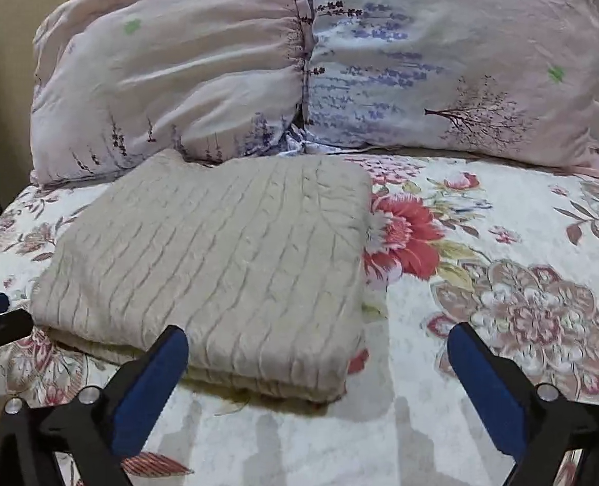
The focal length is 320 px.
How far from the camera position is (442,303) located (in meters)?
0.191

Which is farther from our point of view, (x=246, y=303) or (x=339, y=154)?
(x=339, y=154)

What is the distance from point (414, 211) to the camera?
27.2 cm

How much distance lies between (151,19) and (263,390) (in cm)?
41.5

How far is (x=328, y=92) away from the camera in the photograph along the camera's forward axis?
13.65 inches

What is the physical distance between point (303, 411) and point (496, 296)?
150 millimetres

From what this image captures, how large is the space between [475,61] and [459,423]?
1.135ft

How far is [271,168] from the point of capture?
0.864 feet

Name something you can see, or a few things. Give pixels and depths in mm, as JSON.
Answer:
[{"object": "sweater", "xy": [226, 274], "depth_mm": 168}]

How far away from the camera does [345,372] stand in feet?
0.395

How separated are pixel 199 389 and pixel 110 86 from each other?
0.382 m

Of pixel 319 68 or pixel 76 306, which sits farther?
pixel 319 68

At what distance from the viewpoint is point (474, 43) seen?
257 mm

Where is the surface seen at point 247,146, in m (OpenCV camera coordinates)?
(-0.065, -0.118, 0.375)

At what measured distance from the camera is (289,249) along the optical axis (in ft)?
0.586

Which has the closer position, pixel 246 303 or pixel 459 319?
pixel 246 303

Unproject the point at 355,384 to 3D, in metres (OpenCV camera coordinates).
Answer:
(0.029, 0.076, 0.155)

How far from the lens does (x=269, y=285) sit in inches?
6.29
